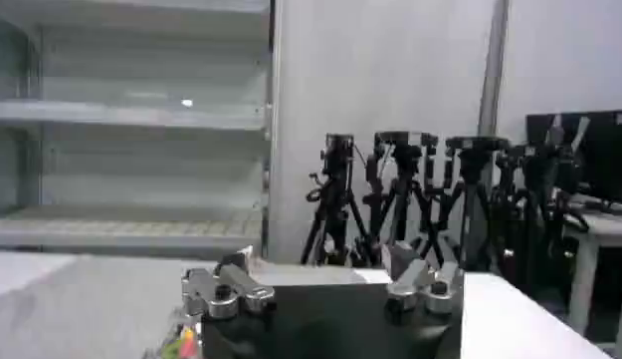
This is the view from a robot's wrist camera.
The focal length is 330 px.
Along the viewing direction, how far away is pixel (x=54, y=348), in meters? 0.38 m
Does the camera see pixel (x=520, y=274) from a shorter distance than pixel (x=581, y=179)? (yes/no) Yes
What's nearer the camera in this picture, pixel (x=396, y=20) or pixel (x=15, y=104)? Pixel (x=15, y=104)
